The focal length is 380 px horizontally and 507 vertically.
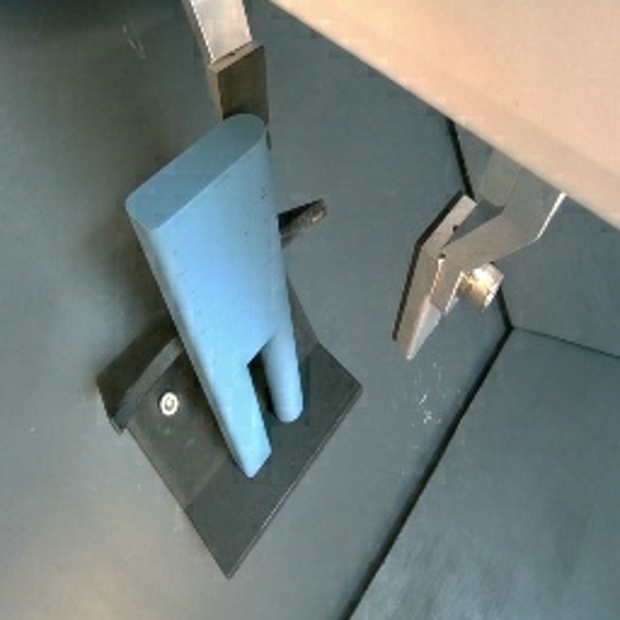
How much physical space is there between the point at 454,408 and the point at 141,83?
0.330 metres

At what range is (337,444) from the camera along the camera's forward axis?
0.291 m

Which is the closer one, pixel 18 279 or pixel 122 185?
pixel 18 279

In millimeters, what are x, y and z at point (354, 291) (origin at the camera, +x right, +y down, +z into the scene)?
(41, -11, 296)

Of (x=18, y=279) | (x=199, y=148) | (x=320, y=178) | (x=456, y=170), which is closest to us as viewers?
(x=199, y=148)

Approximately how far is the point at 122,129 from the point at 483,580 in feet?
1.167

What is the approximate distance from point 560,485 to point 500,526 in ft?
0.224

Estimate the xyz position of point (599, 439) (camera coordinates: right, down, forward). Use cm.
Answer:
(28.2, 9.2, 35.5)

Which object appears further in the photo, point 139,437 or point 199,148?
point 139,437

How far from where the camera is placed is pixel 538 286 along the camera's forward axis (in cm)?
38.1

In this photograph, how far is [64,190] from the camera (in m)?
0.192

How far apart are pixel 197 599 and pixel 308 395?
118 millimetres

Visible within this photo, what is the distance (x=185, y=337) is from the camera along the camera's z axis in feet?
0.495

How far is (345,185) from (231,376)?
6.46 inches

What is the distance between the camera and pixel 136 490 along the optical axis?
0.703 feet

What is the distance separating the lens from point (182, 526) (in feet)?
0.751

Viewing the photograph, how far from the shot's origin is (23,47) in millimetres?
182

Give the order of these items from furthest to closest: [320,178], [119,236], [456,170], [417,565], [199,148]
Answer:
[456,170], [417,565], [320,178], [119,236], [199,148]

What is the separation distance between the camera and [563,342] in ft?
1.305

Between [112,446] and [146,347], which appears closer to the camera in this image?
[146,347]

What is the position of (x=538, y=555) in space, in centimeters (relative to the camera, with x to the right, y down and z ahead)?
(19.7, 15.4, 31.2)

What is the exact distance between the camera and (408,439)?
33.3 centimetres

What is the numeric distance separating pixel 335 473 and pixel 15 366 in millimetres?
211
